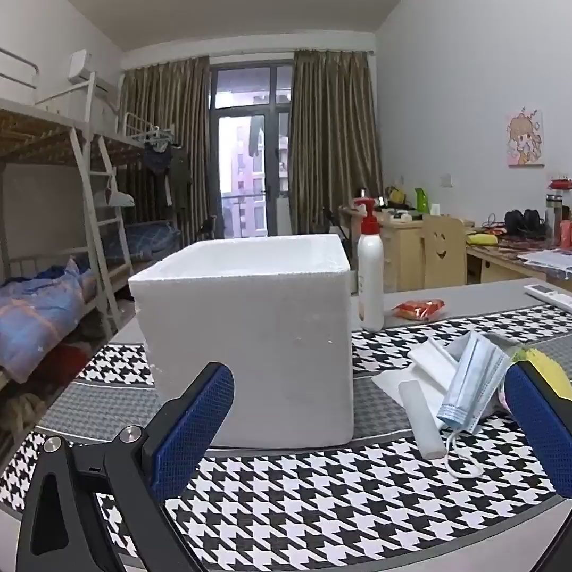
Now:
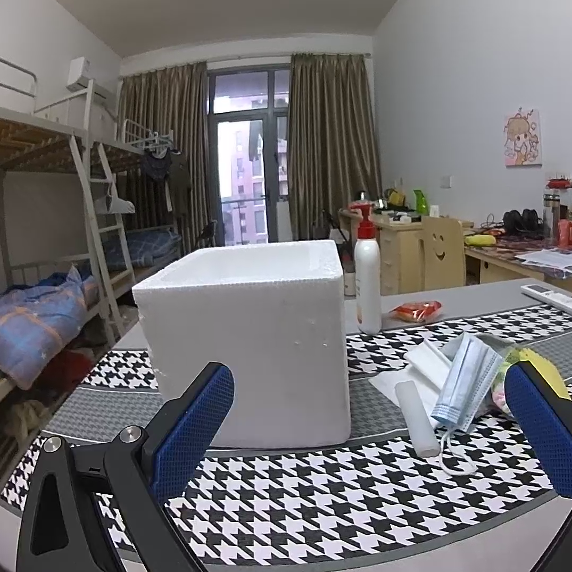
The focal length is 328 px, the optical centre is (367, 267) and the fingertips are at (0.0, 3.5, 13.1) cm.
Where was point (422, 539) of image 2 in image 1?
[429, 544]
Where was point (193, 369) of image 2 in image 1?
[194, 369]
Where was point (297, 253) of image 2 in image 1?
[300, 246]
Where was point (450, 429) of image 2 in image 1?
[455, 430]
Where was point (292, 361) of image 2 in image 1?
[296, 358]
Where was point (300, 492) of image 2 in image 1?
[301, 495]
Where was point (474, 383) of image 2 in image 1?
[481, 383]
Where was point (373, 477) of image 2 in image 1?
[377, 479]
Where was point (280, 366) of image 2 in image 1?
[284, 364]
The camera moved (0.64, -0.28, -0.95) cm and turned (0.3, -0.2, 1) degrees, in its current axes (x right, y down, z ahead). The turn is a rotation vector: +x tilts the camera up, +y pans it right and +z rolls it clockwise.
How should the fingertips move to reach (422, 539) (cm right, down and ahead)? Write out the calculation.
In image 1: (429, 544)
Lens distortion: too large to triangulate
Estimated depth ≈ 16.0 cm
Right of the camera ≈ 3.7 cm
Down from the camera ≈ 18.1 cm
Offset = (right, down, depth) - fingertips = (3.7, 18.1, 16.0) - (0.0, 3.5, 13.1) = (3.7, 14.6, 2.9) cm
Between the fingers? no
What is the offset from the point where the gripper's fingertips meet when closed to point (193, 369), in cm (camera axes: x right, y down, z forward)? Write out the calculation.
In image 1: (194, 369)
Lens distortion: too large to triangulate
Estimated depth ≈ 22.7 cm
Right of the camera ≈ -13.8 cm
Down from the camera ≈ 8.2 cm
Offset = (right, down, depth) - fingertips = (-13.8, 8.2, 22.7) - (0.0, 3.5, 13.1) = (-13.8, 4.7, 9.6) cm
Between the fingers? no
